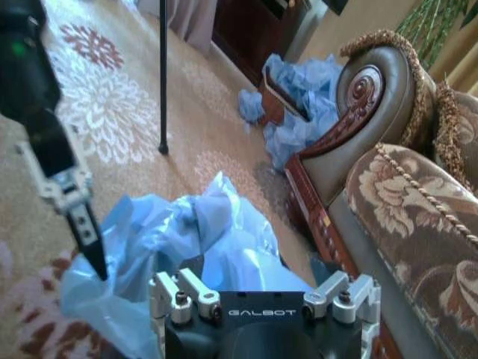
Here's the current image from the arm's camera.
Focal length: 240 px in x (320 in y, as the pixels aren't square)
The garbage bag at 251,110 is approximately 0.14 m in width.
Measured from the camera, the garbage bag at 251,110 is 1.38 m away.
